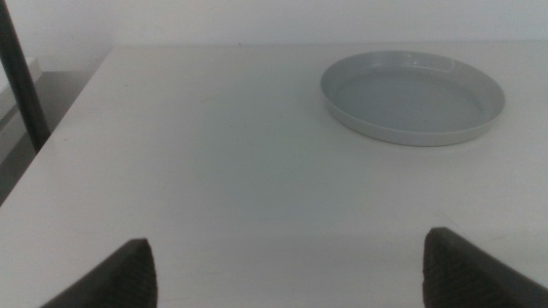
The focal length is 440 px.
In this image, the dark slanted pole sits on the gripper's left.
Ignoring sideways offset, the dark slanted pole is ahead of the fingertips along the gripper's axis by 11.9 in.
